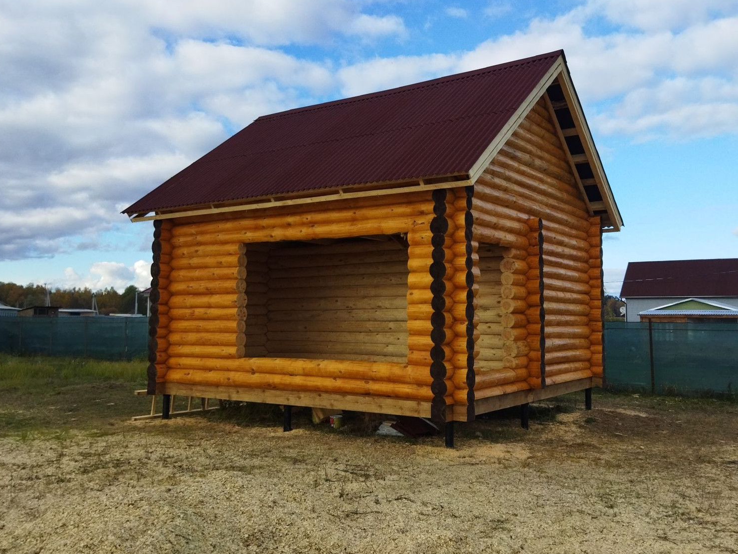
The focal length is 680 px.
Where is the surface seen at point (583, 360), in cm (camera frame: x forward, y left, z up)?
(1363, -432, -167)

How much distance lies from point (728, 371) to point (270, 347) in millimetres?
10398

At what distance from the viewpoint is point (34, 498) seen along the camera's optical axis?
7.01 metres

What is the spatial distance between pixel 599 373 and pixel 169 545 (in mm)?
10600

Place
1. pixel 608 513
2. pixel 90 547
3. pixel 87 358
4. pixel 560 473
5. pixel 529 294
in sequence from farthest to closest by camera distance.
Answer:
pixel 87 358 → pixel 529 294 → pixel 560 473 → pixel 608 513 → pixel 90 547

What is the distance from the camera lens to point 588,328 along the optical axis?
45.9 ft

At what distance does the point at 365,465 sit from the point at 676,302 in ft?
129

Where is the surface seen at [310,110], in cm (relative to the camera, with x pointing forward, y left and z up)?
(1515, 131, 377)

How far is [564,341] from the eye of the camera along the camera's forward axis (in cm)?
1264

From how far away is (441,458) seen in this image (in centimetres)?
921

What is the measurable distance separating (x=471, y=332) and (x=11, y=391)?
42.3ft

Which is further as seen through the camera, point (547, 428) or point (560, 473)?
point (547, 428)

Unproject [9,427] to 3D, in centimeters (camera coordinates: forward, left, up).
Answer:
(1166, 615, -257)

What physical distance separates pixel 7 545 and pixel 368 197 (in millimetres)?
6432

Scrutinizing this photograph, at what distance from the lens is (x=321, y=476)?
8.00 m

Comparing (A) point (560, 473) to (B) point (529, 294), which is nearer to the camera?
(A) point (560, 473)

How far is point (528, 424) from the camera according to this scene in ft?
38.5

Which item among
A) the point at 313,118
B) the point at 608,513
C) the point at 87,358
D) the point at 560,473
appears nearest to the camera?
the point at 608,513

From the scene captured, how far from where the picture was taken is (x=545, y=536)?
5.94 meters

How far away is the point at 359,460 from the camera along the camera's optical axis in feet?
29.6

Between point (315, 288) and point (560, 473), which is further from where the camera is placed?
point (315, 288)

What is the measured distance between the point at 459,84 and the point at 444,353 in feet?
19.1

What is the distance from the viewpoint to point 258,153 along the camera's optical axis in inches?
534
